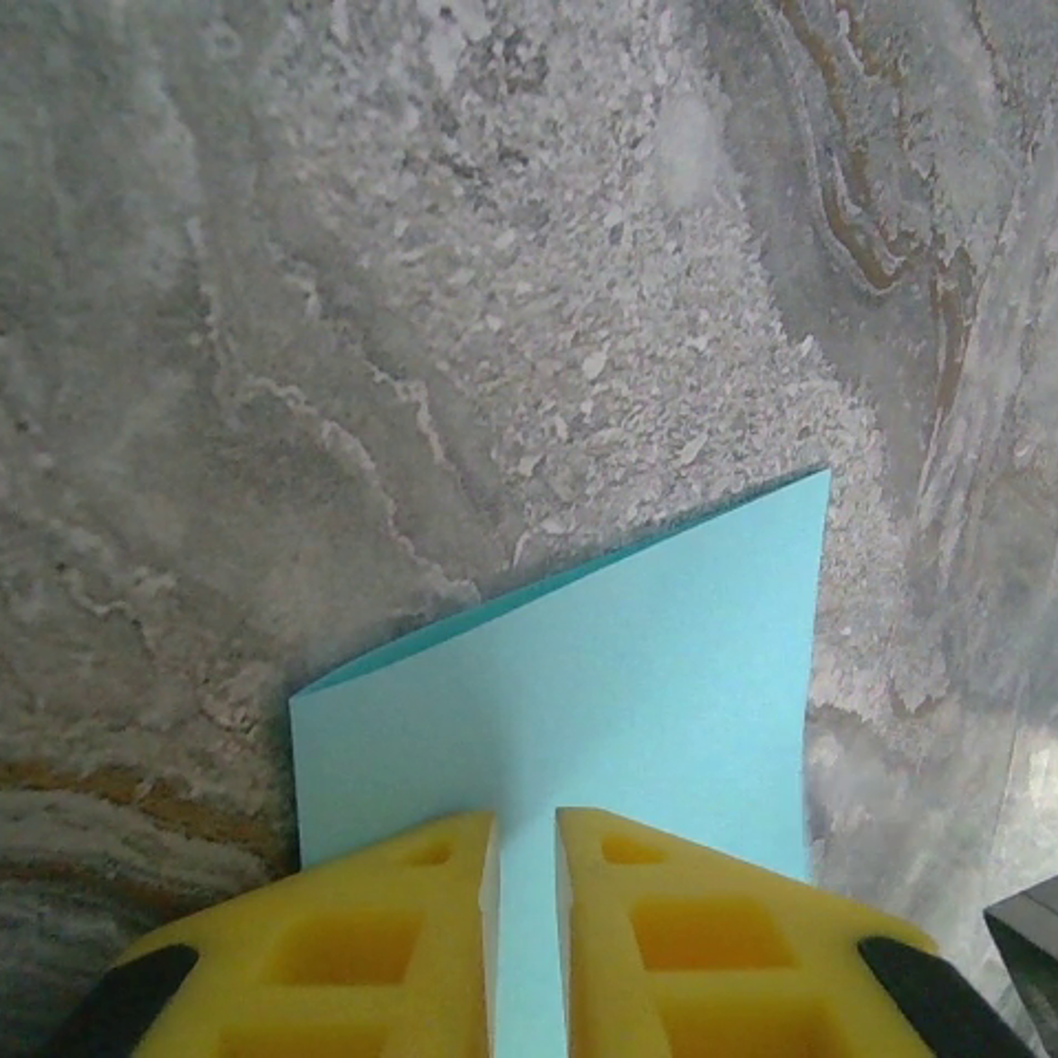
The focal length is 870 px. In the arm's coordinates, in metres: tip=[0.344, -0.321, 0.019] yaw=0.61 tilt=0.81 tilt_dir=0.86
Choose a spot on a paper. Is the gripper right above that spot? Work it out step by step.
Paper: at (640, 662)
Going straight down, the gripper lands at: (496, 842)
Offset right in the image ≈ 0.025 m
Offset up in the image ≈ 0.013 m
Image right, in the arm's axes = (cos(yaw), sin(yaw)) = (cos(0.61), sin(0.61)) = (0.820, 0.573)
Image up, in the arm's axes = (-sin(yaw), cos(yaw)) = (-0.573, 0.820)
Move = offset right × image right + offset up × image up = 0.025 × (0.820, 0.573) + 0.013 × (-0.573, 0.820) = (0.013, 0.025) m
Target = tip + move = (0.344, -0.321) + (0.013, 0.025) = (0.357, -0.296) m
Distance to move = √(0.013² + 0.025²) = 0.028 m
Lined up (within 0.02 m)? 0.028 ≥ 0.02, so no
